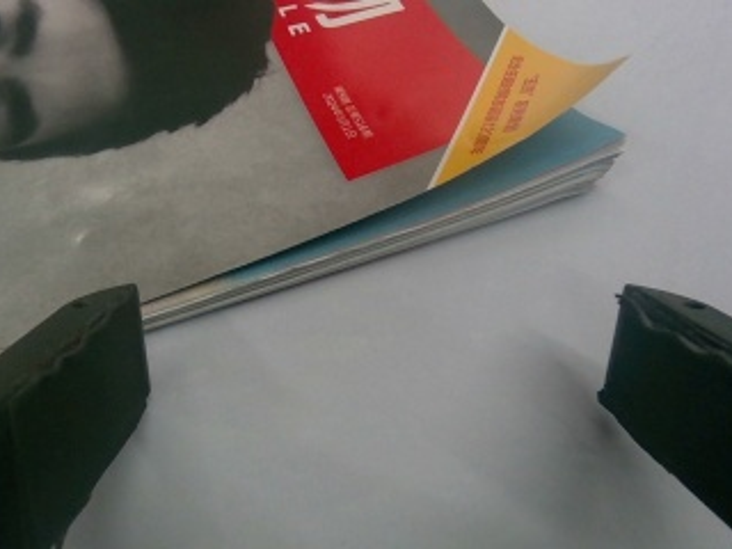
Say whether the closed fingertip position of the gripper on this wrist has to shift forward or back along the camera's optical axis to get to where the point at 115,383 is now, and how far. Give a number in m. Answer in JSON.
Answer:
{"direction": "back", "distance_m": 0.039}

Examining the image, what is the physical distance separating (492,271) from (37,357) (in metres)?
0.101

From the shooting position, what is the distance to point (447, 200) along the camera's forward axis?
13.0 cm

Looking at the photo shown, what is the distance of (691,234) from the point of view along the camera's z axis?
138 mm

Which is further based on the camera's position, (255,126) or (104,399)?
(255,126)

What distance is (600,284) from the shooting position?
0.130 m

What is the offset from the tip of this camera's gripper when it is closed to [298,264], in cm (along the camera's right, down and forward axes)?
(-1.7, -0.9, 0.4)

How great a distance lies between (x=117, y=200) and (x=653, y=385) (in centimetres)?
11.9

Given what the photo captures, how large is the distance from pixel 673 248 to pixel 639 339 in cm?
6.8

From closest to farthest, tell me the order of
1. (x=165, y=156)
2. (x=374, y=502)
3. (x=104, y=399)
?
(x=104, y=399), (x=374, y=502), (x=165, y=156)

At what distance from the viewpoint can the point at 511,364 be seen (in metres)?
0.118

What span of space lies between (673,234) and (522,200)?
4.1 cm

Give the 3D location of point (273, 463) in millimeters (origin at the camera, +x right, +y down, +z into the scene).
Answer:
(-19, 38, 100)

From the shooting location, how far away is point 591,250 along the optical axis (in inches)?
5.26

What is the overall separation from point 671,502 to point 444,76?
0.121m

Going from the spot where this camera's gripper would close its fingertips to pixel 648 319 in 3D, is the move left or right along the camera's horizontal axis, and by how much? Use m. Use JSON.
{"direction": "right", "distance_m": 0.043}

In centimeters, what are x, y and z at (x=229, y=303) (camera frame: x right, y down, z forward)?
(-3.2, 0.7, 11.5)

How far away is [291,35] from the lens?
15.3cm

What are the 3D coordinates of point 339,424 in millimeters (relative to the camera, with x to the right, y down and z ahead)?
(-6, 32, 106)

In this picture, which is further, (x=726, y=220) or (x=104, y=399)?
(x=726, y=220)

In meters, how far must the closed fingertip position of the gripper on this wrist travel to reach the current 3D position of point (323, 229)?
0.022

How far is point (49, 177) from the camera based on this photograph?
4.77 inches

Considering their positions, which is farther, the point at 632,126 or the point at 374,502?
the point at 632,126

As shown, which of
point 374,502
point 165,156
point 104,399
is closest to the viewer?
point 104,399

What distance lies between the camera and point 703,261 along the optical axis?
0.135 metres

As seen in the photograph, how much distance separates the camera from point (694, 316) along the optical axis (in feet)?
0.255

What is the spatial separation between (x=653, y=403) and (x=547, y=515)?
0.035 meters
